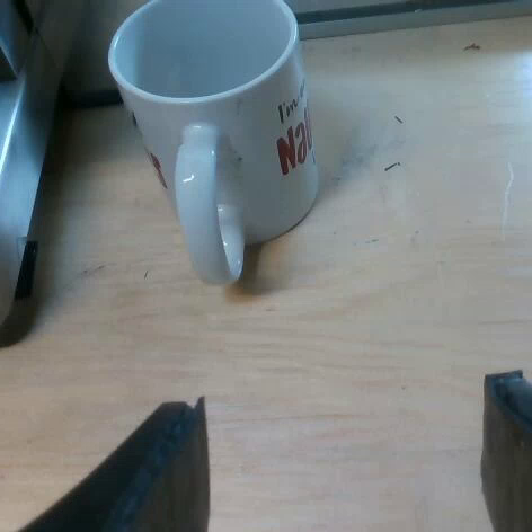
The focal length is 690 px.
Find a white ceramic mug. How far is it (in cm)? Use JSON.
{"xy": [225, 102], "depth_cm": 27.2}
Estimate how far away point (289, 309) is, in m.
0.323
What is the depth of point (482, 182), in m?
0.358
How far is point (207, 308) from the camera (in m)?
0.327
